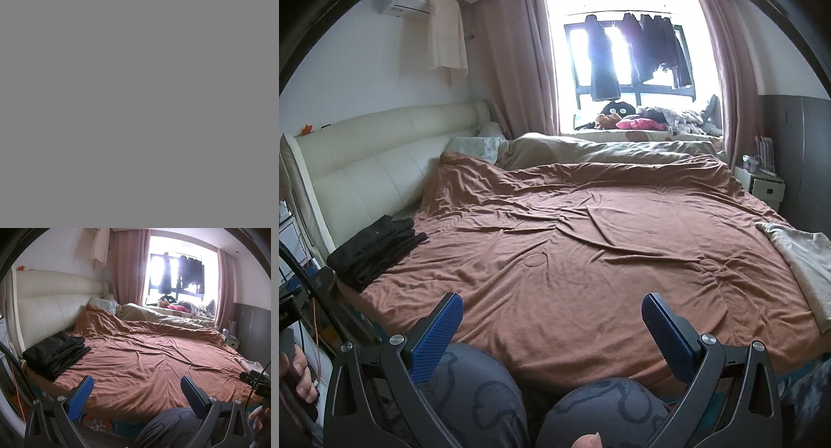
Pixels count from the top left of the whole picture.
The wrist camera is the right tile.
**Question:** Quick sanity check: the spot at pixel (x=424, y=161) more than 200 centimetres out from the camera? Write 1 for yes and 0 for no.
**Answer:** 0

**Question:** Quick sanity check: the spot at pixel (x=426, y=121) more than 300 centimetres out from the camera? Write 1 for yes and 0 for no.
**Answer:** 0

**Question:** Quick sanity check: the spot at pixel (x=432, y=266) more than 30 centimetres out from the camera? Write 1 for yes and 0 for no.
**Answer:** 1

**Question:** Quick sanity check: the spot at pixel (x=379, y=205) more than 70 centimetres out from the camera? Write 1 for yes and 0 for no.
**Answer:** 1

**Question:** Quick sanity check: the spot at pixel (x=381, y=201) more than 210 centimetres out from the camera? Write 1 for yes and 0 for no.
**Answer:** 0

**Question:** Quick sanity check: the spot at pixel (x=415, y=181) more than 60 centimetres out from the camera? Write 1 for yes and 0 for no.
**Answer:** 1

